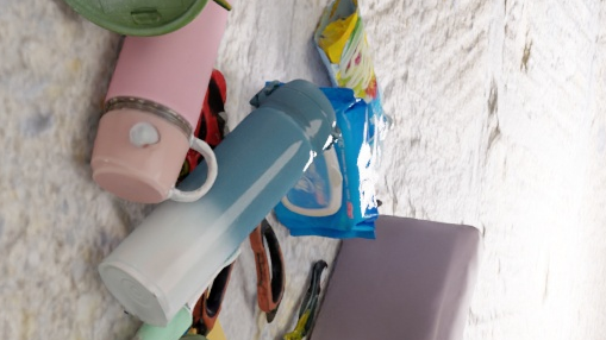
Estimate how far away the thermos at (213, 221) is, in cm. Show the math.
Edges: (322, 93), (124, 309)
True size parallel to the image plane ≈ 21.6 cm
Apparent size = √((322 − 124)² + (309 − 93)²) = 293 px
Focal length ≈ 1090 px
Depth = focal length × true size / apparent size = 1090 × 21.6 / 293 = 80.4 cm
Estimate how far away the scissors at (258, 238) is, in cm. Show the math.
Edges: (211, 108), (204, 334)
True size parallel to the image plane ≈ 18.8 cm
Apparent size = √((211 − 204)² + (334 − 108)²) = 226 px
Depth = focal length × true size / apparent size = 1090 × 18.8 / 226 = 90.7 cm
